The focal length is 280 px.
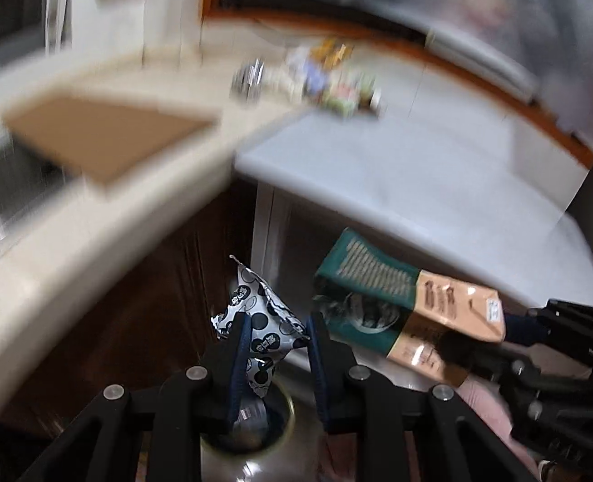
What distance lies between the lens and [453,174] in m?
0.353

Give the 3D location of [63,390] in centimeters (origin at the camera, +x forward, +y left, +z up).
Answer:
(15.8, 21.0, -13.7)

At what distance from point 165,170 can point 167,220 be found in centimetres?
4.7

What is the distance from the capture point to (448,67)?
15.51 inches

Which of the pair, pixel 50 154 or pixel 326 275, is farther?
pixel 50 154

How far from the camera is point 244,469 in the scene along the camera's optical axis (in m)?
0.544

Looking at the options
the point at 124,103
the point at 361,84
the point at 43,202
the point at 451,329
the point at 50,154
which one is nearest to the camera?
the point at 451,329

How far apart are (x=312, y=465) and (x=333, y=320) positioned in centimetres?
73.1

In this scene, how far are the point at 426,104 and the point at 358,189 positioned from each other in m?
0.358

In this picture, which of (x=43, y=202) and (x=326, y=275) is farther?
(x=43, y=202)

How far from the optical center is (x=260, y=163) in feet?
0.856

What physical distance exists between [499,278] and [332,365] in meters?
0.227

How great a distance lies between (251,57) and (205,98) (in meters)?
0.259

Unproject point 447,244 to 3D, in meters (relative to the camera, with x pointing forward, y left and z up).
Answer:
(0.232, -0.140, -0.003)

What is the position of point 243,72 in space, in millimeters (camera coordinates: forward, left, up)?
(352, 75, 249)

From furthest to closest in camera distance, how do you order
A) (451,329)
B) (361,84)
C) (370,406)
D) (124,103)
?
(361,84)
(124,103)
(451,329)
(370,406)

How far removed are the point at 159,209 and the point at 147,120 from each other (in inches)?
6.76

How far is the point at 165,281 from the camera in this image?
0.270m

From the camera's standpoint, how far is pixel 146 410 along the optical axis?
0.060 metres

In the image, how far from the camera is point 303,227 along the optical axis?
28.4 cm

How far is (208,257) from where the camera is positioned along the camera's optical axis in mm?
335

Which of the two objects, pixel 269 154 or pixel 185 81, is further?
pixel 185 81

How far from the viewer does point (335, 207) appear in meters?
0.240
